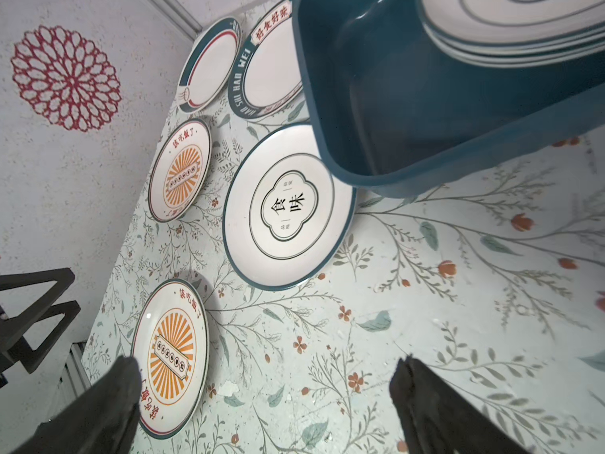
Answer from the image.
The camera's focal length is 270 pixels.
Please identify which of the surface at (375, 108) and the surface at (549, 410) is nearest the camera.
The surface at (549, 410).
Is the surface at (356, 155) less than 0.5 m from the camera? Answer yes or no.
Yes.
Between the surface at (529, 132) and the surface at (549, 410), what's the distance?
About 0.146 m.
